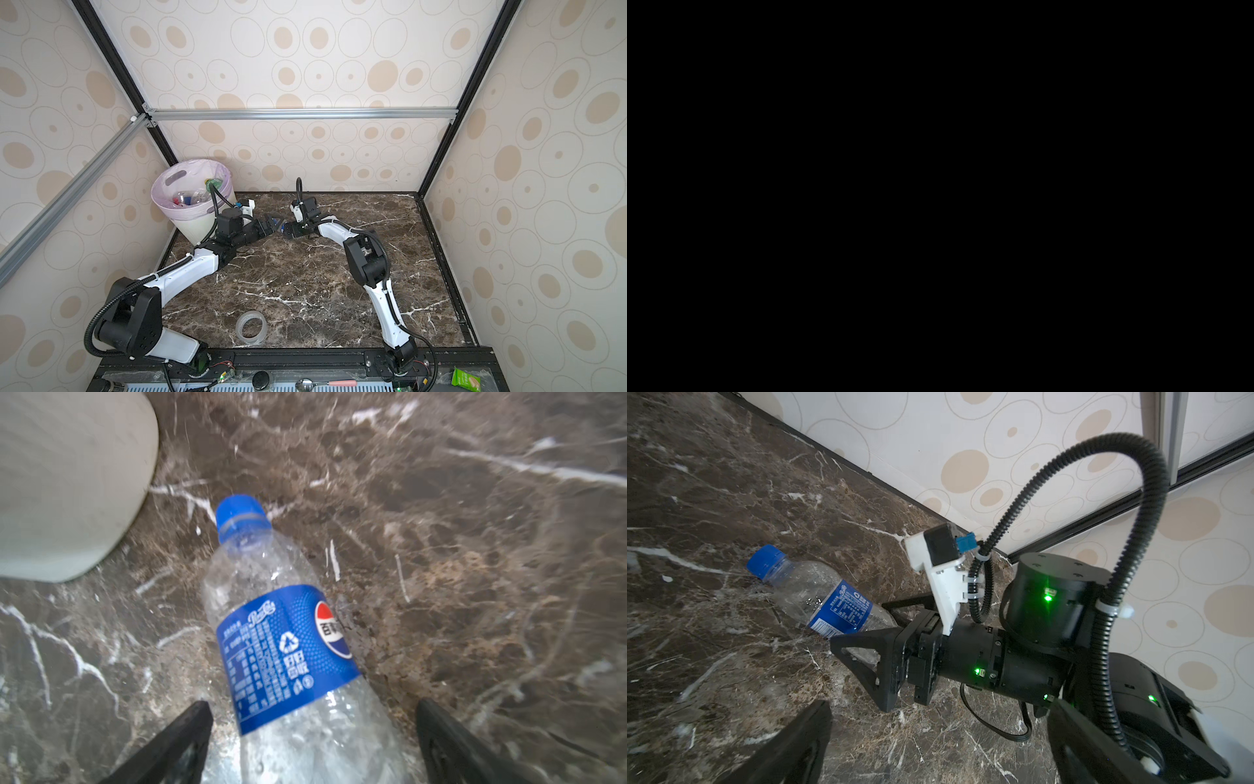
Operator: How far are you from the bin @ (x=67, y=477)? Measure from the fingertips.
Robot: 0.227 metres.
